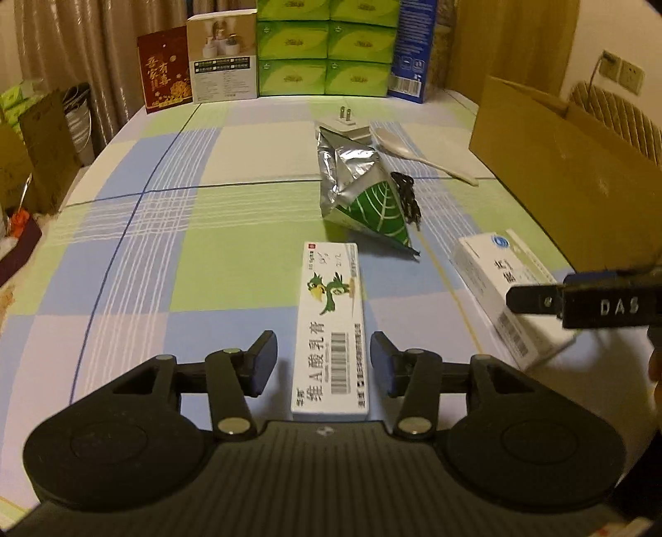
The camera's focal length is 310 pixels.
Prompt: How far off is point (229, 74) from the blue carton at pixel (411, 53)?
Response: 368 mm.

